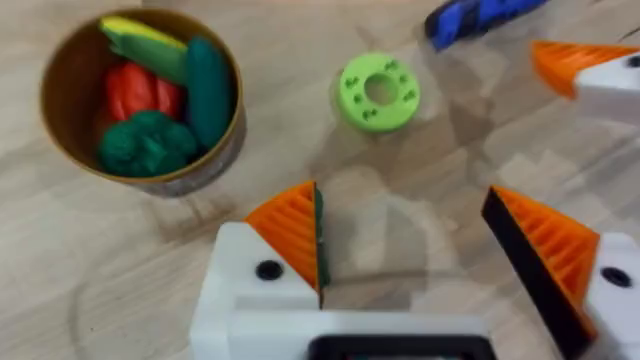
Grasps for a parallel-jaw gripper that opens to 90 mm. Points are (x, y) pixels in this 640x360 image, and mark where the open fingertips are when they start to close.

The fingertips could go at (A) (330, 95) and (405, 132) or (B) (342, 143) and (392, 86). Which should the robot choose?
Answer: A

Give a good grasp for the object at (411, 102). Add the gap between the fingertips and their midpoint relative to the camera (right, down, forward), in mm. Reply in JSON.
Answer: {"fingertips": [[376, 98], [415, 126]], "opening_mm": 52, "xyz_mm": [85, -77, 395]}

